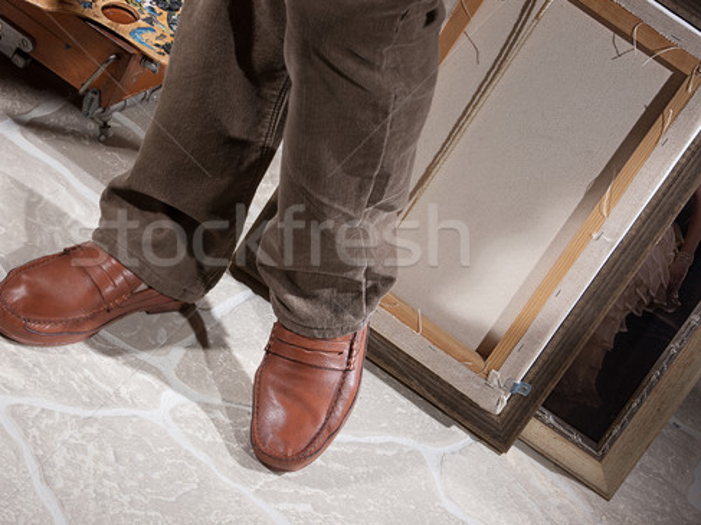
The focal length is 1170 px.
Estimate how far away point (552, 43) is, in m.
1.671
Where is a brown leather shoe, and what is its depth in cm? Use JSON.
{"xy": [69, 297], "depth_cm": 159.4}
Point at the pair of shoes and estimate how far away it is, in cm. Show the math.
Pixel: (114, 294)
Edges: (7, 276), (350, 409)
Size in pixels = sqrt((350 - 7)**2 + (409 - 276)**2) = 368 px
Real size ~ 50.1 cm
Depth = focal length * real size / size in pixels = 1170 * 50.1 / 368 = 159.3 cm
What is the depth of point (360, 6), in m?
1.273
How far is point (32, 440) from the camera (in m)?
1.497
